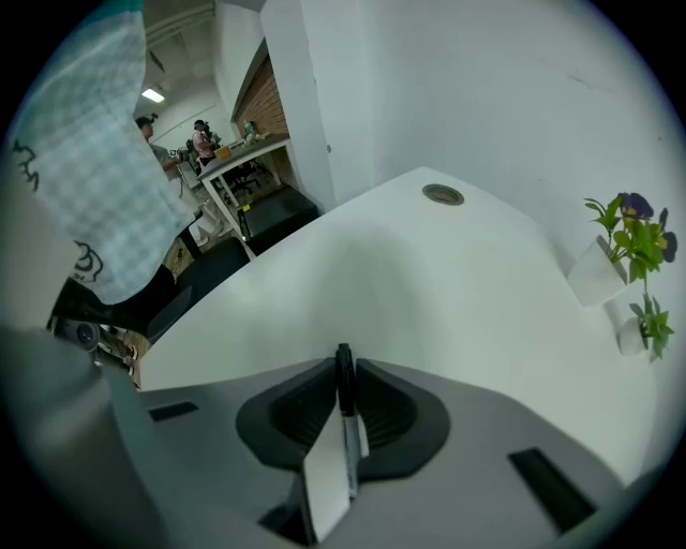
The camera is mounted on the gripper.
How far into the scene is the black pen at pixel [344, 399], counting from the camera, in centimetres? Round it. 10 centimetres.
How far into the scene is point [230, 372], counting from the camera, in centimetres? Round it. 11 centimetres.
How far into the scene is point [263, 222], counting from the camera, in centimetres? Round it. 79 centimetres.
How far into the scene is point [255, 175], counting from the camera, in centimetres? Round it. 268 centimetres.
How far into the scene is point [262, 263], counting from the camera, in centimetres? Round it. 18 centimetres.
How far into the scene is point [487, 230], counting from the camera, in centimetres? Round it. 17 centimetres.
